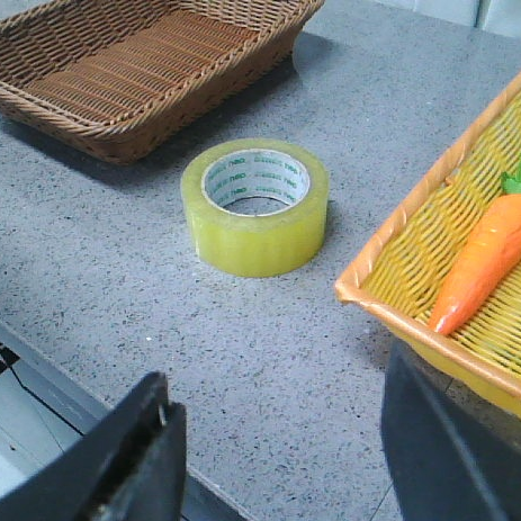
If the tape is pushed straight away from the toy carrot, which way does the tape slide in the image, right or left?

Left

To help a person at the camera spot the tape, should I tell them it's left or right of the toy carrot?

Left

